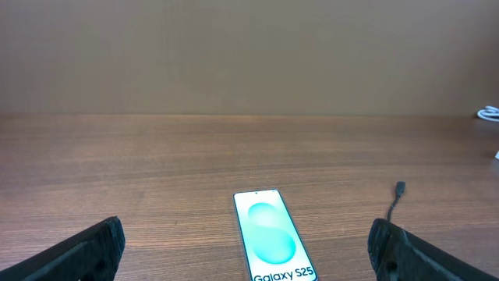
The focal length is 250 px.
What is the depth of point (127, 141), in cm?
48.3
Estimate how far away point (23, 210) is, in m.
0.320
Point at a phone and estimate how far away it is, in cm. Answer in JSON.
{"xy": [277, 258], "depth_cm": 27.7}
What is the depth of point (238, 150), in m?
0.485
